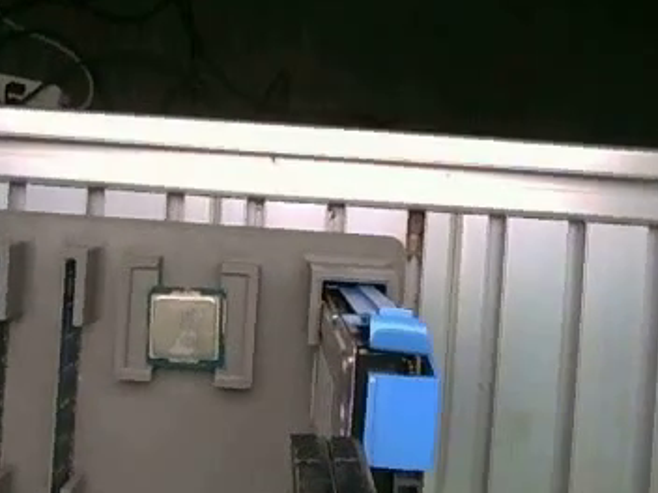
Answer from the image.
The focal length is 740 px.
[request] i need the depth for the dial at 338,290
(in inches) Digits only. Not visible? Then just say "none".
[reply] none
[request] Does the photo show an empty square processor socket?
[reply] no
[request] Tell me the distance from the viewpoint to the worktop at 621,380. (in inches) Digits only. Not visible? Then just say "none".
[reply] 15.0
